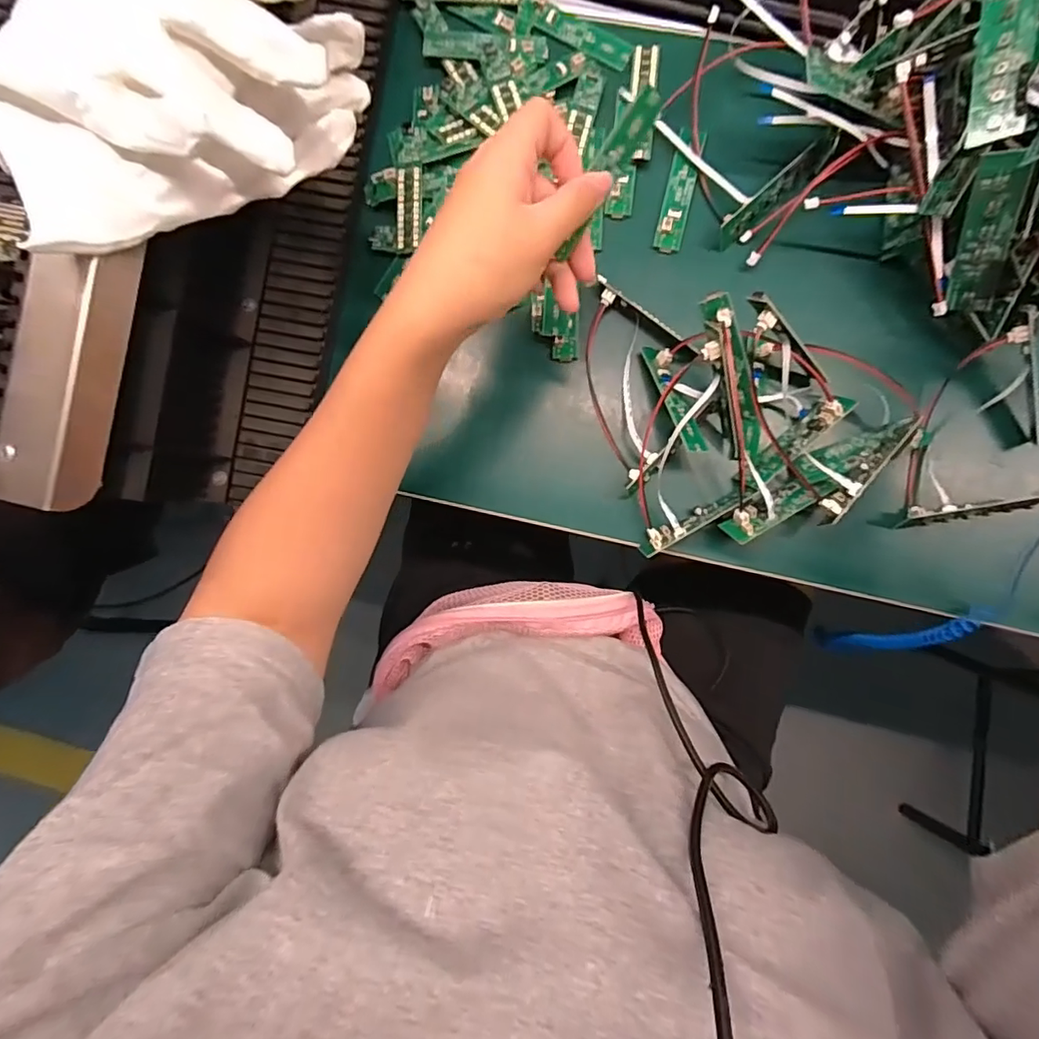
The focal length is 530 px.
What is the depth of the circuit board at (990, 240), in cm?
29.5
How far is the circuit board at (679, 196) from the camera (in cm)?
35.9
